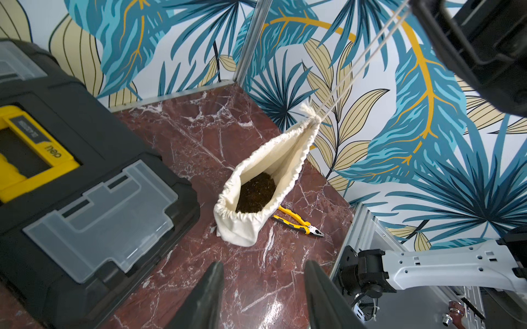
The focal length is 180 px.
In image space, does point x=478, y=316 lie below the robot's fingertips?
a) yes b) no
a
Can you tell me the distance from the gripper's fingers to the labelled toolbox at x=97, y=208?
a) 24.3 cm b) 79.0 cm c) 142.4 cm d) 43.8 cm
a
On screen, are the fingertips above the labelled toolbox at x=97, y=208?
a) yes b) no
b
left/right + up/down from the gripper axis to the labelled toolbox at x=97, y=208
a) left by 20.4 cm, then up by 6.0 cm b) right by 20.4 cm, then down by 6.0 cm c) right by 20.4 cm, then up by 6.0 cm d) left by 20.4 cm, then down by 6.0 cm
d
